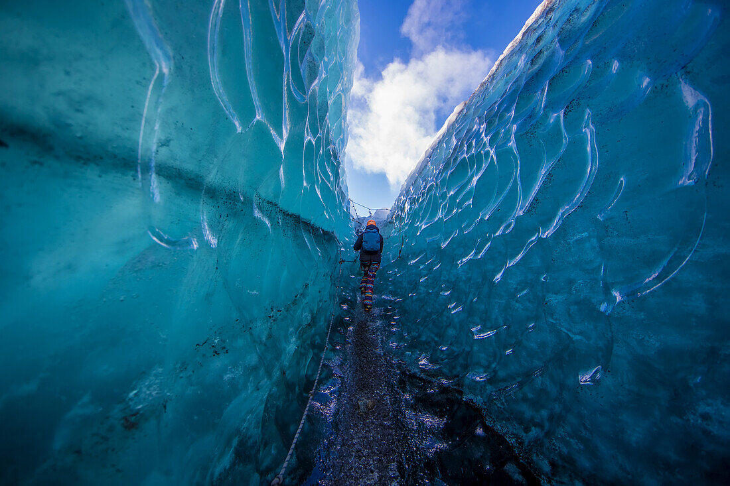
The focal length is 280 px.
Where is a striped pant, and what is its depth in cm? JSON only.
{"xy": [369, 284], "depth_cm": 490.7}
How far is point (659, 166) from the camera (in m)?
2.04
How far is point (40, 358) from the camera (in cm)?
132.2
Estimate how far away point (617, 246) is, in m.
2.13
